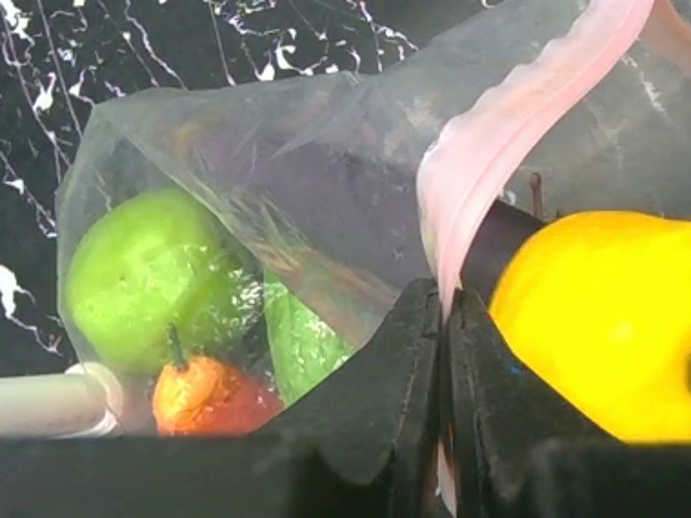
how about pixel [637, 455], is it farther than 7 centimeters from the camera No
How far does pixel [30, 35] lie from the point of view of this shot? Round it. 44 centimeters
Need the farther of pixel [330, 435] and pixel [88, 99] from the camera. Pixel [88, 99]
